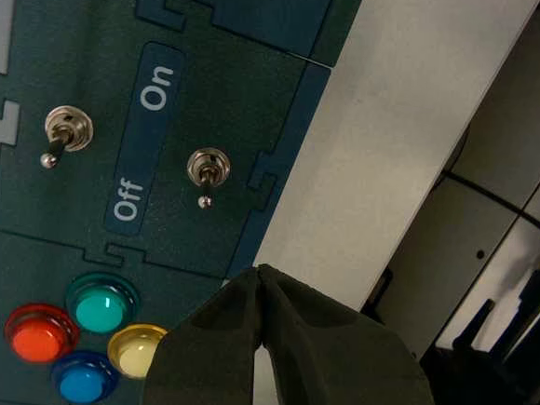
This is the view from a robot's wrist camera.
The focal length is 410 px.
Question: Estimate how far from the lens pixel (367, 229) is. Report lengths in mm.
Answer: 298

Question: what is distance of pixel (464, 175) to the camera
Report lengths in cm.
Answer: 41.5

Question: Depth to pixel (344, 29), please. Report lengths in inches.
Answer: 5.9

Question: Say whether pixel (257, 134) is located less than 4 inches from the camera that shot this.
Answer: no

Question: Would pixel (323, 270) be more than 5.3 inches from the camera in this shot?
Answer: yes

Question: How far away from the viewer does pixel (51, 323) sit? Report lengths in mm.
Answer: 174

